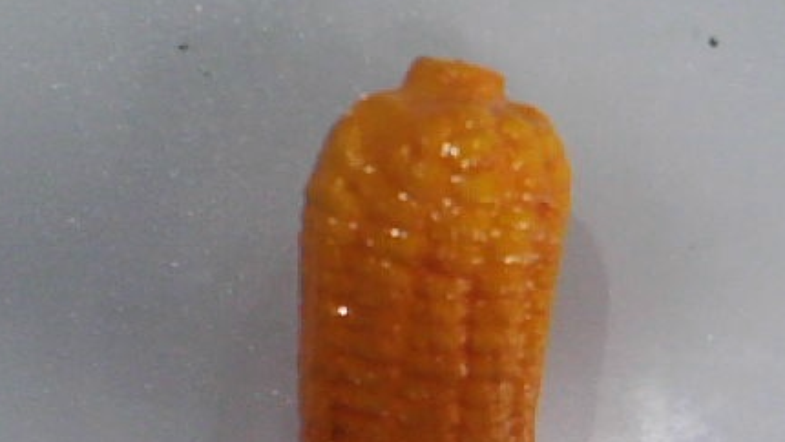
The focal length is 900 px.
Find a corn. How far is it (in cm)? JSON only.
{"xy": [431, 410], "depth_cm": 14.1}
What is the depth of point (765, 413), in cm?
18.4
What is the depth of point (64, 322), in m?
0.185
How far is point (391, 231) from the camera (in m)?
0.138
